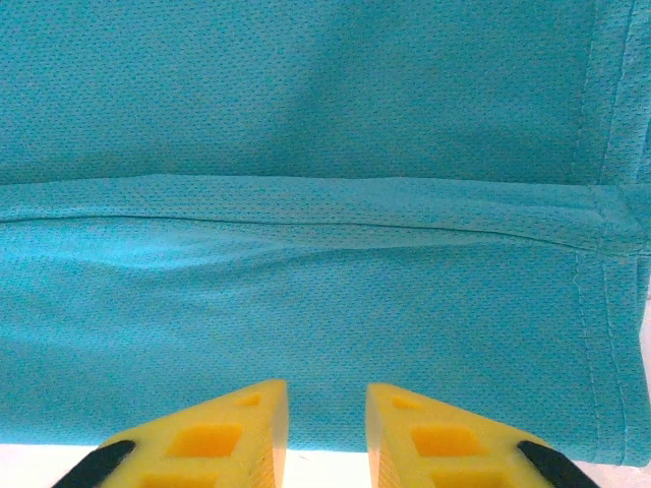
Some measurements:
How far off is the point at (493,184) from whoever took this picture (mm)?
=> 114 millimeters.
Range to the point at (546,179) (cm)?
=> 11.5 centimeters.
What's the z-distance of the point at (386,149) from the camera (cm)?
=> 11.6 centimeters.
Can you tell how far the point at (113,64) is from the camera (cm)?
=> 11.7 centimeters.
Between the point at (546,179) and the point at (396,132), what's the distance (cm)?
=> 4.6 centimeters.
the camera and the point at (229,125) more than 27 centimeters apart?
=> No.
